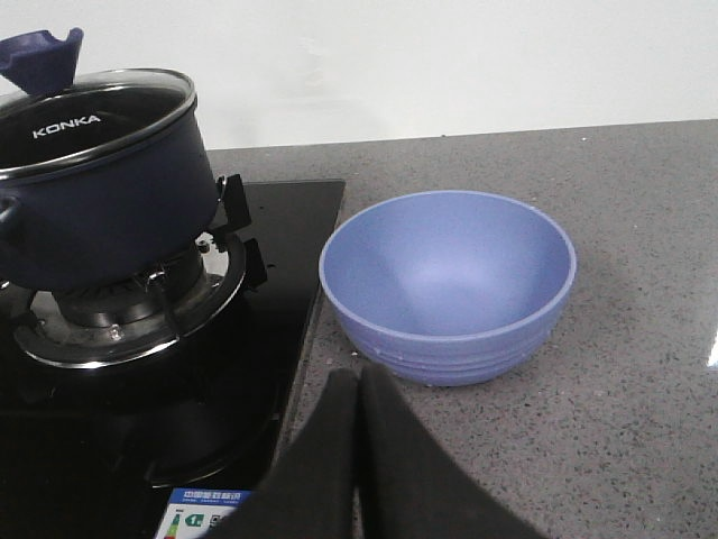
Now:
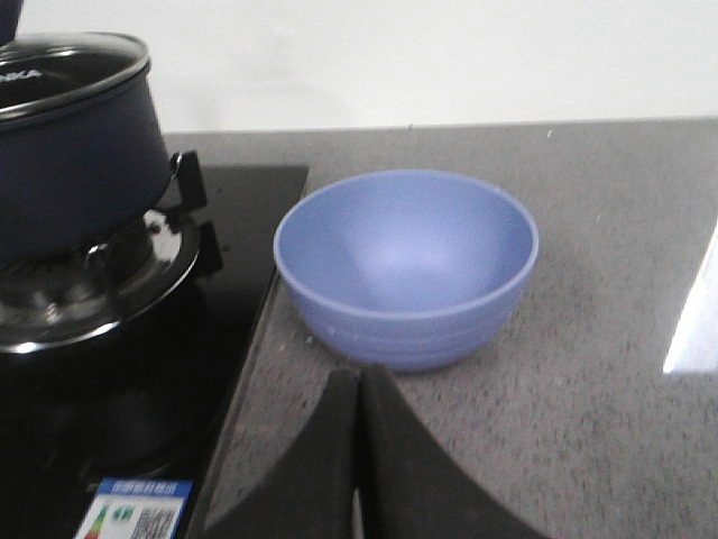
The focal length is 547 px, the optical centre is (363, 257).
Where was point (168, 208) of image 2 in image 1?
[216, 228]
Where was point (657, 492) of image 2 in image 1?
[698, 502]
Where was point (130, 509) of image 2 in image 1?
[201, 516]
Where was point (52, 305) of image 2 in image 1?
[115, 325]
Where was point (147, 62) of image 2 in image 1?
[194, 98]
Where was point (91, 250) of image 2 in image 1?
[150, 278]
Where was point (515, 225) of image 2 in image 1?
[552, 241]
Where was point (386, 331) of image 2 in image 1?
[430, 350]
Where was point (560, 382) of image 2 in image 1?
[600, 393]
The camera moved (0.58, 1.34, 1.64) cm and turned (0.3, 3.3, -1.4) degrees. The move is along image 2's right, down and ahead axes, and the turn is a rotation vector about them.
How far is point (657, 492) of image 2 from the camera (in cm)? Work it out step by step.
In image 1: (698, 502)
Lens distortion: small
Corrected for the turn = (698, 502) rotated by (-0.3, -3.3, 1.4) degrees = (651, 505)
Shift in y = 505 - 492 = 13 px
Pixels from centre = 505 - 257 = 248 px
Depth = (focal length · move down - pixels from centre · move ahead) / shift = (547 · 1.34 - 248 · 1.64) / 13 = (732.98 - 406.72) / 13 = 326.26 / 13 = 25.1 cm
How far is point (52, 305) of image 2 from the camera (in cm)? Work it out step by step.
In image 1: (115, 325)
Lens distortion: small
Corrected for the turn = (115, 325) rotated by (-0.3, -3.3, 1.4) degrees = (74, 323)
Shift in x = 74 - 52 = 22 px
Pixels from centre = 74 - 363 = -289 px
Depth = (focal length · move right - pixels from centre · move ahead) / shift = (547 · 0.58 - (-289) · 1.64) / 22 = (317.26 - (-473.96)) / 22 = 791.22 / 22 = 36.0 cm
